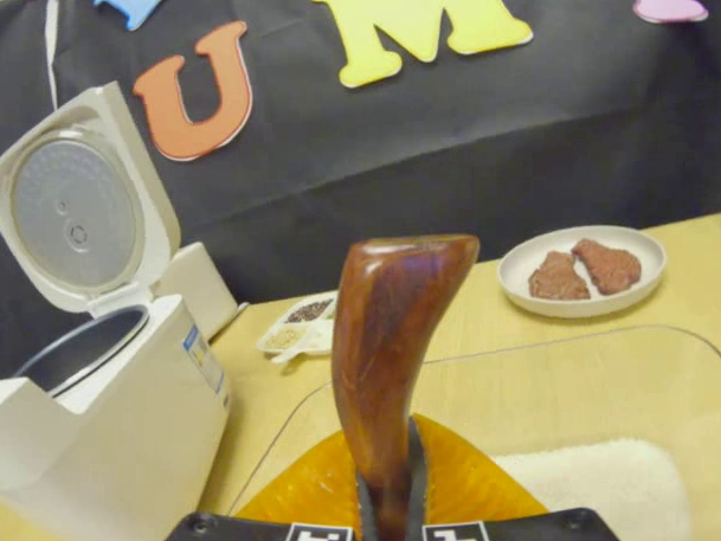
please estimate depth for the spot at pixel (644, 515)
Round it.
approximately 12 centimeters

What's the camera's distance to the spot at pixel (445, 457)? Round it.
approximately 10 centimeters

Depth to the spot at pixel (459, 252), please. Round it.
approximately 8 centimeters

Okay, how far behind the spot at pixel (688, 279) does the spot at pixel (129, 66) sit? Round it.
approximately 33 centimeters

Which of these two is further from the camera: the spot at pixel (694, 229), the spot at pixel (649, 292)?
the spot at pixel (694, 229)

